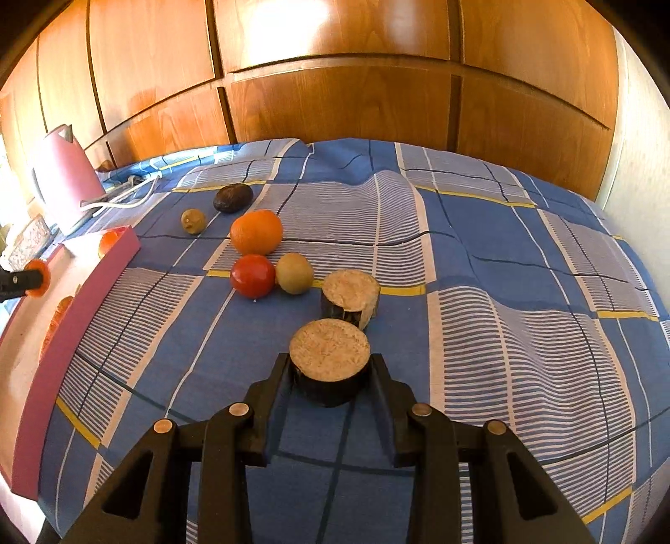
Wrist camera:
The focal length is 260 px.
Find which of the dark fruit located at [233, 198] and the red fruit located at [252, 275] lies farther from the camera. The more distant is the dark fruit.
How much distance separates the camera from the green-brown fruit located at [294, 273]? 15.7 centimeters.
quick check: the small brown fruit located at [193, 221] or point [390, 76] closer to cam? That's the small brown fruit located at [193, 221].
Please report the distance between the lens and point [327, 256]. It's about 19.3 centimeters away.
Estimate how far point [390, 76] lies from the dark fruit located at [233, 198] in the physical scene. It's about 30.6 centimeters.
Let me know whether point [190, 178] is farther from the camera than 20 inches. no
